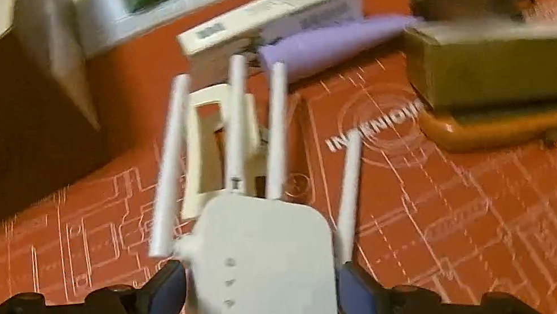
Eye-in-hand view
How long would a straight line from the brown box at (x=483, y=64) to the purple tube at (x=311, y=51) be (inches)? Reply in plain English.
The distance from the brown box at (x=483, y=64) to the purple tube at (x=311, y=51) is 4.2 in.
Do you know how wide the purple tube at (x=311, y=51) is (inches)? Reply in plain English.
The estimated width of the purple tube at (x=311, y=51) is 1.0 in.
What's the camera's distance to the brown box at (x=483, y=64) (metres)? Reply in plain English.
The estimated depth of the brown box at (x=483, y=64) from the camera is 0.187 m.
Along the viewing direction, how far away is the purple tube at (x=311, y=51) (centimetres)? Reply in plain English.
The purple tube at (x=311, y=51) lies at roughly 25.5 cm from the camera.
